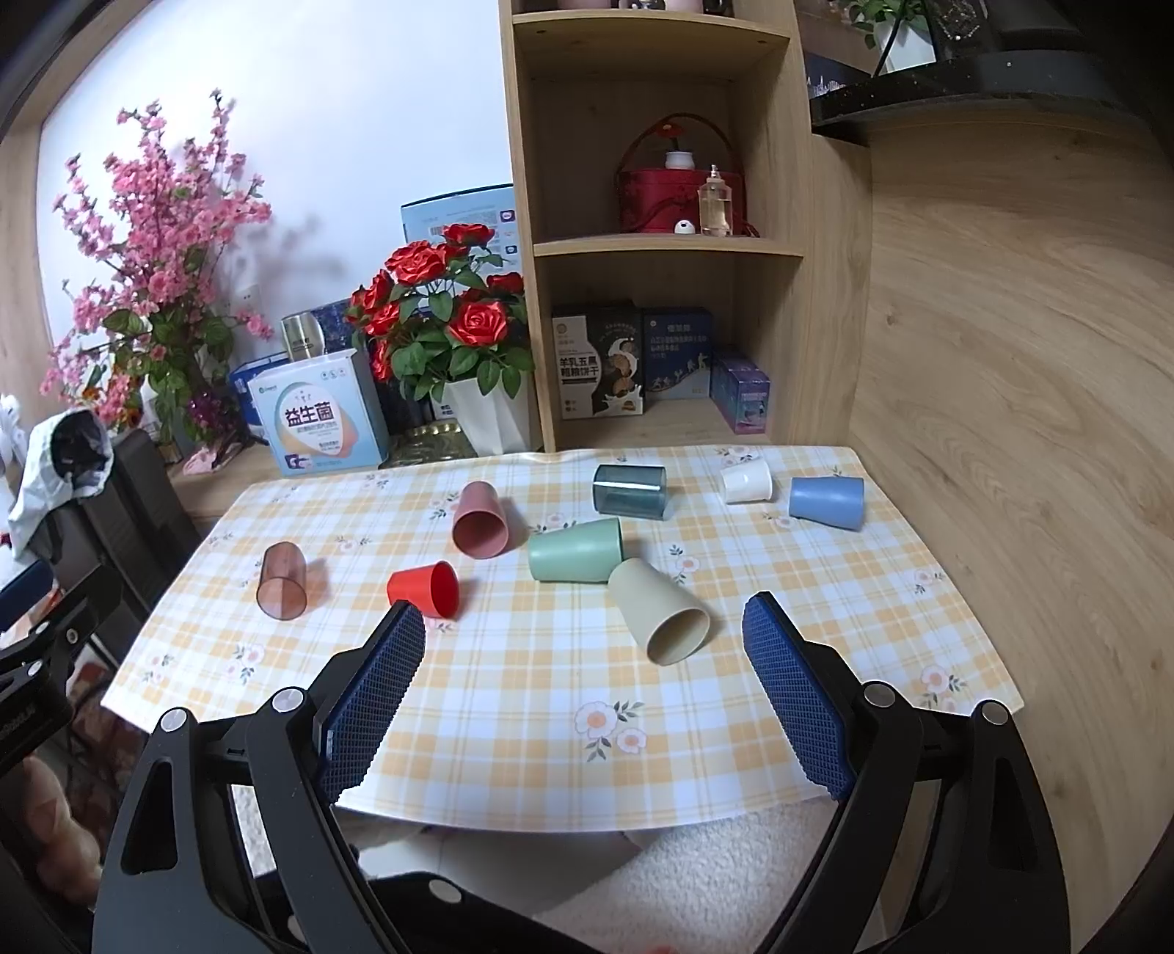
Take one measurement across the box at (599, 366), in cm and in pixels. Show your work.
Physical size ≈ 23.1 cm
Opposite edges: (595, 304), (604, 416)
Size in pixels = √((604 - 595)² + (416 - 304)²) = 112 px
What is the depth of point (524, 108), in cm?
48.8
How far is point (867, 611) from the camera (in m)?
0.435
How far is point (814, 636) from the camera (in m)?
0.422
